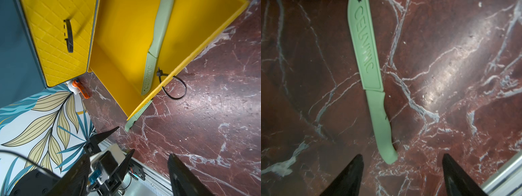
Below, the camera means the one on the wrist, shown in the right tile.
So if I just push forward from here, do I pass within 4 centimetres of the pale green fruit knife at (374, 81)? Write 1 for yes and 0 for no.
0
